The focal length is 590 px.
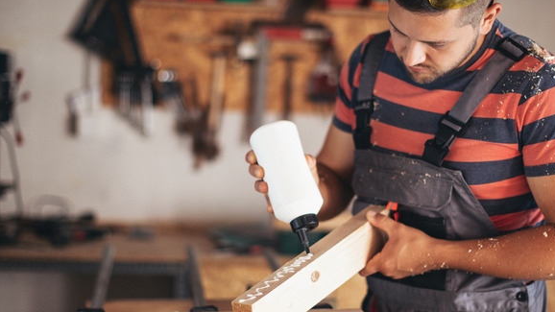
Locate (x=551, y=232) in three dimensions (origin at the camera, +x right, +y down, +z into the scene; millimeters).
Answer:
(551, 154, 1185)

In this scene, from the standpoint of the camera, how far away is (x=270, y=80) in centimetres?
365

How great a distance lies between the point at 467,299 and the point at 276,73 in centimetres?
251

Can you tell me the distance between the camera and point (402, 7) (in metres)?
1.23

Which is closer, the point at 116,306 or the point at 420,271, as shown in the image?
the point at 420,271

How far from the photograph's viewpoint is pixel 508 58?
1.29 metres

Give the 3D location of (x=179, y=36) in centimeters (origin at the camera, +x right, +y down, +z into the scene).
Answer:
(-59, -72, 355)

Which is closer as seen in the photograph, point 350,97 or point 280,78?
point 350,97

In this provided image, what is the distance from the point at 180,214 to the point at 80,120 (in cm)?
83

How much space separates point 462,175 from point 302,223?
0.41 meters

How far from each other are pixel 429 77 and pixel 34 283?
10.2ft

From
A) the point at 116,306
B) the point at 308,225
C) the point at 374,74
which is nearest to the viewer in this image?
the point at 308,225

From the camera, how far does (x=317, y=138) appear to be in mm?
3733

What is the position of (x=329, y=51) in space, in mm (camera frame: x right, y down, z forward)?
(320, -640, 3605)

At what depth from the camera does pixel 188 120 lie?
11.9 feet

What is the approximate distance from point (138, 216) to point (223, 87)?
0.96 m

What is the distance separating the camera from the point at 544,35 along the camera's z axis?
12.1 ft

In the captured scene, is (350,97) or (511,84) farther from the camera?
(350,97)

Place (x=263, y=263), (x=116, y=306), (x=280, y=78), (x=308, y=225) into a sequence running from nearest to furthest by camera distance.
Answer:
(x=308, y=225) → (x=116, y=306) → (x=263, y=263) → (x=280, y=78)

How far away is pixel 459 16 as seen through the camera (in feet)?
3.92

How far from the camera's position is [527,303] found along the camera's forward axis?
1320 millimetres

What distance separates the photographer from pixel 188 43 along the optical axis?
11.7 feet

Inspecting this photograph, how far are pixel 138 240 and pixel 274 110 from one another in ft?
3.71
